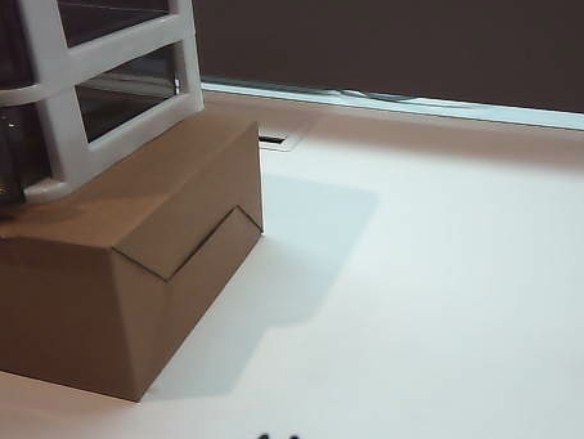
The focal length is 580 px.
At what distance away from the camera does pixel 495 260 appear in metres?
0.409

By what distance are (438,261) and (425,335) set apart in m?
0.082

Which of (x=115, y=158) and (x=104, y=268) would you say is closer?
(x=104, y=268)

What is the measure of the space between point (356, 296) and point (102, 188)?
0.167 meters

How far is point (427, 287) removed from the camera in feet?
1.250

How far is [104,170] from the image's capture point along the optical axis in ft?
1.071

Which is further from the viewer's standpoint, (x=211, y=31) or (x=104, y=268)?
(x=211, y=31)

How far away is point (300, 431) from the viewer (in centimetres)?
28.3

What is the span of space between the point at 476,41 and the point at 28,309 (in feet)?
1.663

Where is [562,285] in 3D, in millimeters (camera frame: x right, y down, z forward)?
(182, 44, 381)

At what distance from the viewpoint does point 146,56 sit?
1.209 feet

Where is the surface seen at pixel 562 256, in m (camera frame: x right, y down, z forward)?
(0.196, 0.027, 0.411)

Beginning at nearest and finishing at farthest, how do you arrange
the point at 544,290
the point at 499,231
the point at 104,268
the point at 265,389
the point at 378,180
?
the point at 104,268, the point at 265,389, the point at 544,290, the point at 499,231, the point at 378,180

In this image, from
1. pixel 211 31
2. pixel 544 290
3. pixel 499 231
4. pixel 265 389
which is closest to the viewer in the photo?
pixel 265 389

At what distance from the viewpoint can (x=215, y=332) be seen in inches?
13.66

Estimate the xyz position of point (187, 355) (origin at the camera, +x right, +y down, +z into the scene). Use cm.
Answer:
(-5.8, 7.6, 33.1)

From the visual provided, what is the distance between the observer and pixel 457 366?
1.044 ft

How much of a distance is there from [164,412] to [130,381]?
2.3cm

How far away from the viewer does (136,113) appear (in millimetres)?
363

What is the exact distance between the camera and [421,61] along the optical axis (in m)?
0.637

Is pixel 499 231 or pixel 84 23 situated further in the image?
pixel 499 231

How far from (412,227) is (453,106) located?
0.292 m

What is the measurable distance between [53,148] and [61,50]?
0.046 metres
